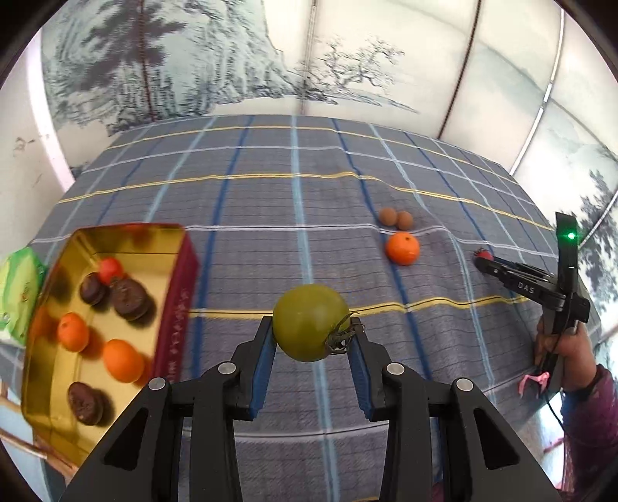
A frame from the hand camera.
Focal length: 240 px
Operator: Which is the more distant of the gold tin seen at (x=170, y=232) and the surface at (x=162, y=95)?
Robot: the surface at (x=162, y=95)
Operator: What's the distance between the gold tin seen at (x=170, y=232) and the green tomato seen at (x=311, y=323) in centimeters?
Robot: 18.3 cm
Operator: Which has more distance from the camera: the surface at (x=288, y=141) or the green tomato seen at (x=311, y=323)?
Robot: the surface at (x=288, y=141)
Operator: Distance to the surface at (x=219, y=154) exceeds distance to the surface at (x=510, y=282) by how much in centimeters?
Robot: 18.2 cm
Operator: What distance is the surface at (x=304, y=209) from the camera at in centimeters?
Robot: 30.0 cm
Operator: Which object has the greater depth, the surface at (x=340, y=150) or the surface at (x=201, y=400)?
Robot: the surface at (x=340, y=150)
